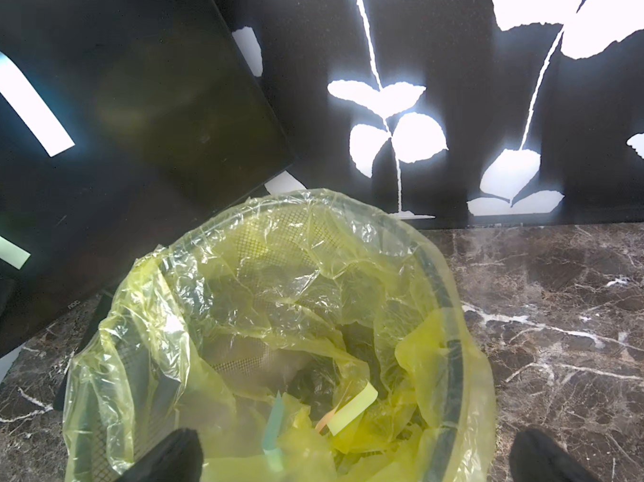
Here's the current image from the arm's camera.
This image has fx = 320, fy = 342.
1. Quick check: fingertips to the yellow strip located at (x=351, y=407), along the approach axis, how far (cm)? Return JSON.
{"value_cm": 20.0}
